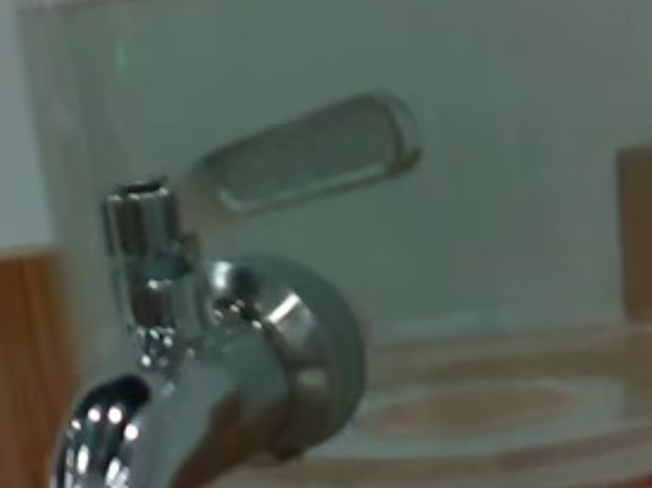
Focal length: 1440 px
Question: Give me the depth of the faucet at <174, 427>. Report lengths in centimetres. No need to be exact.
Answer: Roughly 20 cm

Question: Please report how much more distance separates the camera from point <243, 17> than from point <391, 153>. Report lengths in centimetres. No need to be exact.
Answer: Roughly 5 cm

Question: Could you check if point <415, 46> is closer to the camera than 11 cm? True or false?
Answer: False

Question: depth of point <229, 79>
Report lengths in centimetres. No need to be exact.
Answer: Roughly 23 cm

